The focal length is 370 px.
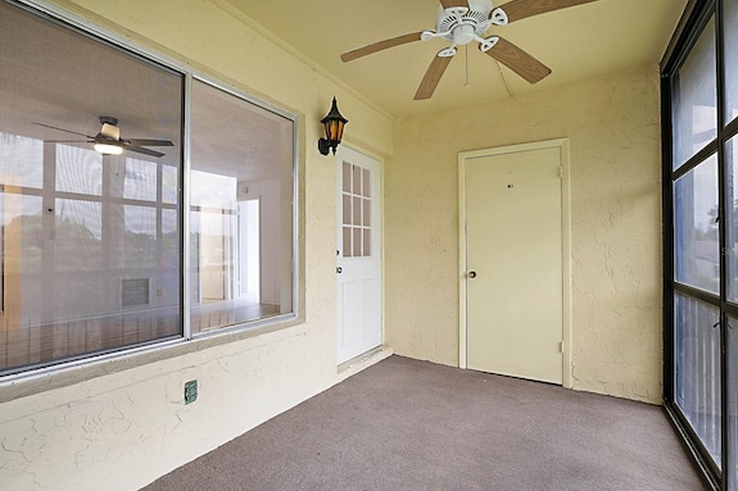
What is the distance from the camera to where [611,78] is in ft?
10.3

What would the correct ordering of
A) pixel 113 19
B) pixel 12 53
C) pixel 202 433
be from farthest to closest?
pixel 202 433
pixel 113 19
pixel 12 53

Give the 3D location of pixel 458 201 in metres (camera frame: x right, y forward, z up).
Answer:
(0.89, 3.76, 0.43)

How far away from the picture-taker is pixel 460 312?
12.2 ft

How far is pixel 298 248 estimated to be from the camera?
289cm

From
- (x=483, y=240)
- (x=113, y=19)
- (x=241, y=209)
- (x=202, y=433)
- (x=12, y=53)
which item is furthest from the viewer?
(x=483, y=240)

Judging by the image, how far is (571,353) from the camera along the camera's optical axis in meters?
3.24

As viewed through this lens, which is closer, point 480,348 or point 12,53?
point 12,53

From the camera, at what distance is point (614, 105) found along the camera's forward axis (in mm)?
3128

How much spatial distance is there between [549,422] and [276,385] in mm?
1902

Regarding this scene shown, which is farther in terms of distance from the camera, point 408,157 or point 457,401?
point 408,157

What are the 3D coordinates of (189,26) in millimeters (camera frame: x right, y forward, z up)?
(-1013, 2082, 1231)

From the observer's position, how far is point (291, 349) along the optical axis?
2.75 m

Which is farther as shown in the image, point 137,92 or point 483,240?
point 483,240

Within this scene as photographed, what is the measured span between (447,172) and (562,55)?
1365mm

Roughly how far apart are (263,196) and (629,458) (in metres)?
2.82

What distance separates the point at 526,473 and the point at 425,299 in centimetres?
208

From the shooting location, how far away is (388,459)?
2085 mm

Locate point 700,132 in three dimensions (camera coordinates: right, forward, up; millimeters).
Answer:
(1897, 2222, 647)

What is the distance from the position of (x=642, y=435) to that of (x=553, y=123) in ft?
8.10

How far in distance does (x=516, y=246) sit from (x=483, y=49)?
6.36 feet

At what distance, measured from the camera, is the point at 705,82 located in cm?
214

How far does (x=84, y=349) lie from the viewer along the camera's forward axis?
1.66 meters
